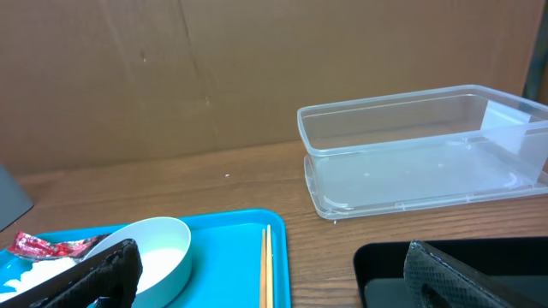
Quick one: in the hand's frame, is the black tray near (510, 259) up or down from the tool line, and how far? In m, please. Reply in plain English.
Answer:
Should be 0.125 metres down.
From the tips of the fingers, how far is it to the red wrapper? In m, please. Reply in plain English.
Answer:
The fingertips are 0.432 metres from the red wrapper.
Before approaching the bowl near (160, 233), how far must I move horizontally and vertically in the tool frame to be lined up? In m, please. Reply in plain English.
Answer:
Move 0.144 metres left and 0.172 metres down.
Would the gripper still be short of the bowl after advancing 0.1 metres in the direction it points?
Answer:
yes
